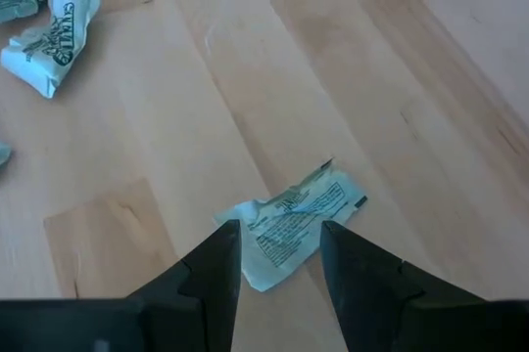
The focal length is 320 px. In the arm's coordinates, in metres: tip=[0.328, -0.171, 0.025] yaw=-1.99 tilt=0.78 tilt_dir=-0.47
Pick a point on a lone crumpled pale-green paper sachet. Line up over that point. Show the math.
Lone crumpled pale-green paper sachet: at (292, 220)
Spot straight below the gripper: (278, 243)
Gap right in the image ≈ 0.006 m
Gap up in the image ≈ 0.009 m
Image right, in the arm's axes = (cos(yaw), sin(yaw)) = (cos(-1.99), sin(-1.99)) = (-0.407, -0.913)
Image up, in the arm's axes = (-sin(yaw), cos(yaw)) = (0.913, -0.407)
Move = gap right × image right + gap up × image up = 0.006 × (-0.407, -0.913) + 0.009 × (0.913, -0.407) = (0.006, -0.009) m
New position = tip + move = (0.328, -0.171) + (0.006, -0.009) = (0.334, -0.180) m
Length of the move = √(0.006² + (-0.009)²) = 0.011 m
Lined up before moving (within 0.02 m)? 0.011 < 0.02, so yes
